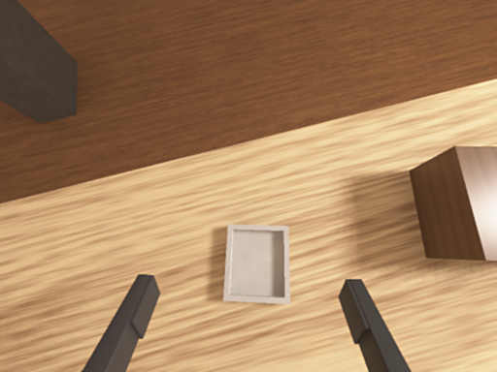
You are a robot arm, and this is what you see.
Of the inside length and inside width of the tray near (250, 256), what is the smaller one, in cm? 6.6 centimetres
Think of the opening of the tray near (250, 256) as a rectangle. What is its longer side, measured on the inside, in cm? 7.7 centimetres
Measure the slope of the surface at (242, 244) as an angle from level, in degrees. 0°
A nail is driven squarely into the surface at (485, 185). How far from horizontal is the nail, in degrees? 90°
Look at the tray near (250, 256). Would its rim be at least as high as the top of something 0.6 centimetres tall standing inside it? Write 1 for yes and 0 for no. 1
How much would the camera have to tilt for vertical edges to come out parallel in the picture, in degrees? 72°
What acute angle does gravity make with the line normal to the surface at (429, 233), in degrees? 90°
